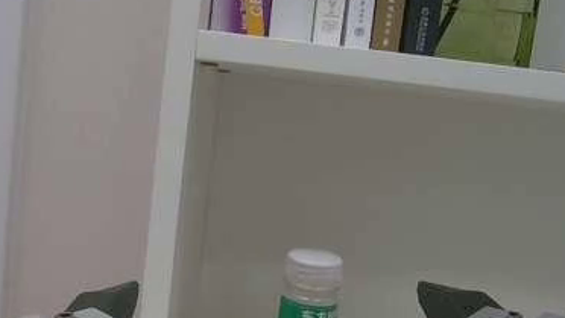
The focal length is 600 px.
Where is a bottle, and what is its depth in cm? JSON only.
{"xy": [312, 273], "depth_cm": 40.4}
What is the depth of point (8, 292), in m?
0.65
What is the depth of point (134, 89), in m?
0.62
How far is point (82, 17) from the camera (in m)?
0.62
